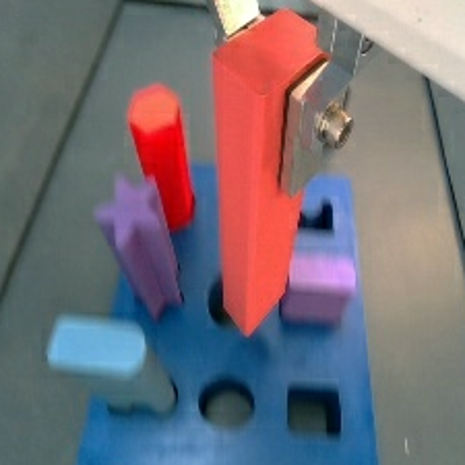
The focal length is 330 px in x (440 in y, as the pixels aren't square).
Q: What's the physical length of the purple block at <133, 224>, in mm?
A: Maybe 103 mm.
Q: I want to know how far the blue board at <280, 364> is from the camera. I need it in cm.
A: About 27.4 cm from the camera.
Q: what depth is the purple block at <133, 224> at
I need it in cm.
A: Maybe 21.0 cm.
